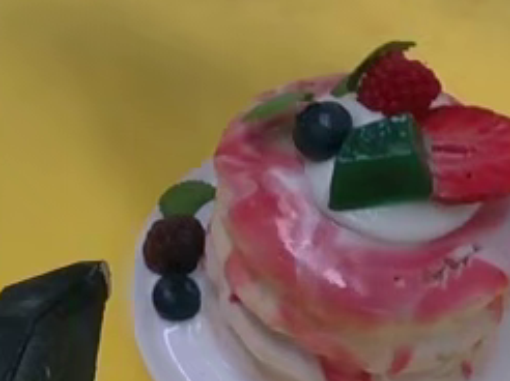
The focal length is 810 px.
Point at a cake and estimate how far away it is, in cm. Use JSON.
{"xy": [365, 253], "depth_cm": 18.5}
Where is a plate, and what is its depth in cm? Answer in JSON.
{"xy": [200, 367], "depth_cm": 22.6}
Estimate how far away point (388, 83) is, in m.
0.198
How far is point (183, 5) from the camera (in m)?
0.348
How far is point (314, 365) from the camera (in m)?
0.205
